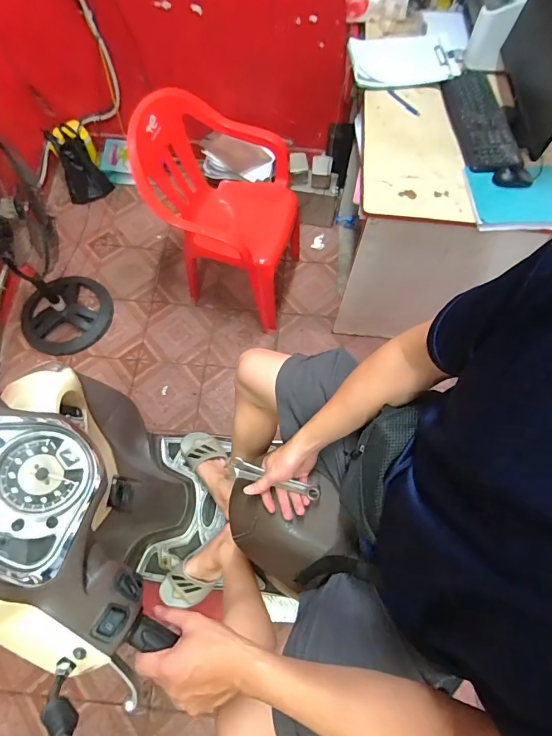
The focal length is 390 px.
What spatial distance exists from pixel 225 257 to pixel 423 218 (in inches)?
27.29

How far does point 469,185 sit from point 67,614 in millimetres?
1297

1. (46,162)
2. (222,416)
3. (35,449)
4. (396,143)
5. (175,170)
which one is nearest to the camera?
(35,449)

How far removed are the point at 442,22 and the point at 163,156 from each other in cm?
107.2

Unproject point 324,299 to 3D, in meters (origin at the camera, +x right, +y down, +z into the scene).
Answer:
(0.245, -0.347, 2.004)

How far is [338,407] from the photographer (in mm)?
568

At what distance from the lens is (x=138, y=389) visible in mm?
1678

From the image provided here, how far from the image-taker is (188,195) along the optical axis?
4.632 ft

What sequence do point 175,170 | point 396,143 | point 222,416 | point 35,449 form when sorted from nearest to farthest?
point 35,449
point 396,143
point 175,170
point 222,416

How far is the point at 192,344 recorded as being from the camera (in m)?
1.744

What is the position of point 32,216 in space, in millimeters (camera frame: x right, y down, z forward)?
(-761, -472, 1233)

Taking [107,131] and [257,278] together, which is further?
[107,131]

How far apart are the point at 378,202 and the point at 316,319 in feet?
2.483

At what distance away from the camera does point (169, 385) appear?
5.469ft

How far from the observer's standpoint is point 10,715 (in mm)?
1246

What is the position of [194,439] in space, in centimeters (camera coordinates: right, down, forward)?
(-24.0, 20.9, 116.3)

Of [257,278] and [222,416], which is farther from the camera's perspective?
[222,416]

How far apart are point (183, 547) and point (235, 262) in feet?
3.155

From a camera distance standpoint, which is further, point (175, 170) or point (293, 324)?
point (293, 324)

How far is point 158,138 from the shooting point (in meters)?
1.276

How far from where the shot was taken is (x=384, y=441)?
0.498 m

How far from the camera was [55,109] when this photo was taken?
84.72 inches

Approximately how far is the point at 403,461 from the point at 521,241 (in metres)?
0.972
